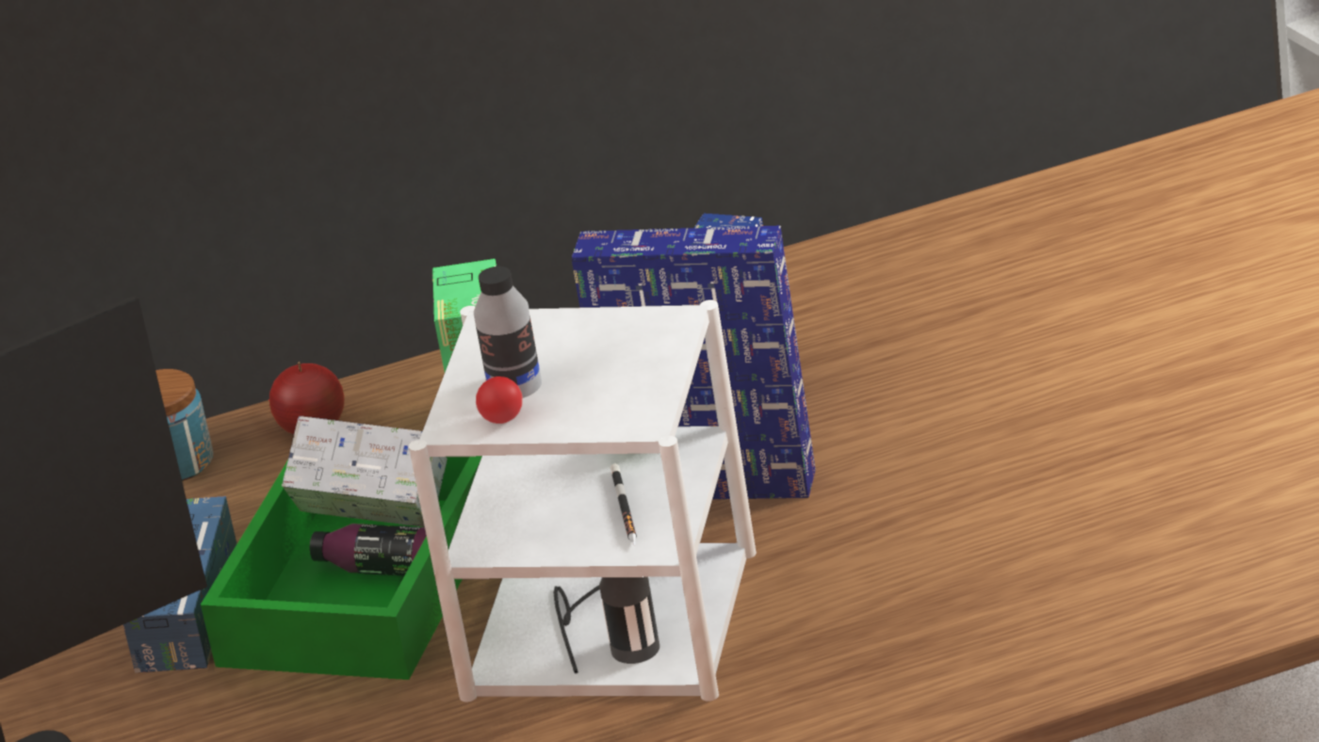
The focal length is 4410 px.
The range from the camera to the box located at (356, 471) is 14 ft.
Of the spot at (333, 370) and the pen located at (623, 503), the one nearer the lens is the pen located at (623, 503).
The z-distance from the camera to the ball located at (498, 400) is 13 ft.
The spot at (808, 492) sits 14 ft from the camera.
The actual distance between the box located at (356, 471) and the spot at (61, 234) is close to 2 ft.
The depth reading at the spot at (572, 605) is 14 ft.
